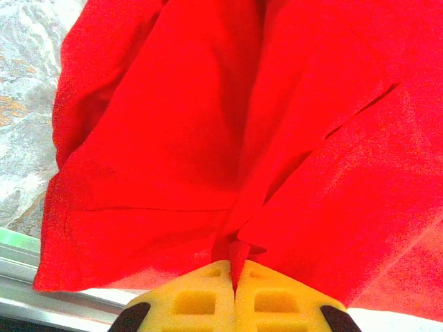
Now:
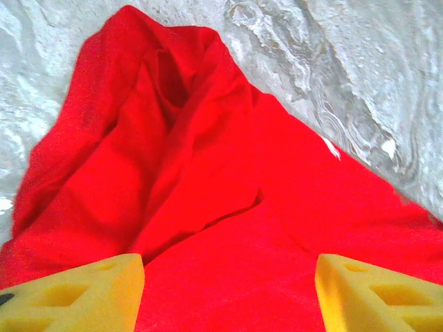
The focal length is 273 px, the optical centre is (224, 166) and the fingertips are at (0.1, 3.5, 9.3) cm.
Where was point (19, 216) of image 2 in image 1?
[62, 140]
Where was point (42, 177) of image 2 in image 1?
[84, 78]
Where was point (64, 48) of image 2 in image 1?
out of view
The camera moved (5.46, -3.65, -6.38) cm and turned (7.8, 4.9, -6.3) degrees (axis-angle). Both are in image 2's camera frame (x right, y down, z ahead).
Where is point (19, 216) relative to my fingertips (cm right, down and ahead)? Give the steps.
In image 1: (62, 140)
Lens distortion: small
With the camera's turn undone = (62, 140) rotated by (-7.8, -4.9, 6.3) degrees = (32, 157)
Shift in y = 157 - 216 = -59 px
Pixels from centre = 157 - 166 = -9 px
Depth = (focal length * move down - pixels from centre * move ahead) / shift = (273 * (-3.65) - (-9) * (-6.38)) / (-59) = (-996.45 - 57.42) / (-59) = -1053.87 / (-59) = 17.9 cm
Right of the camera: about -13.7 cm
Down from the camera: about 3.3 cm
From the fingertips = (right, down, depth) - fingertips = (-13.7, 3.3, 17.9) - (0.1, 3.5, 9.3) = (-13.8, -0.2, 8.6) cm
If I closed now, would that point be between the fingertips? no
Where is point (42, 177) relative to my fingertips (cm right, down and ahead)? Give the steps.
In image 1: (84, 78)
Lens distortion: small
With the camera's turn undone = (84, 78) rotated by (-7.8, -4.9, 6.3) degrees = (68, 98)
Shift in y = 98 - 177 = -79 px
Pixels from centre = 98 - 166 = -68 px
Depth = (focal length * move down - pixels from centre * move ahead) / shift = (273 * (-3.65) - (-68) * (-6.38)) / (-79) = (-996.45 - 433.84) / (-79) = -1430.29 / (-79) = 18.1 cm
Right of the camera: about -12.3 cm
Down from the camera: about 0.7 cm
From the fingertips = (right, down, depth) - fingertips = (-12.3, 0.7, 18.1) - (0.1, 3.5, 9.3) = (-12.4, -2.8, 8.8) cm
If I closed now, would that point be between the fingertips? no
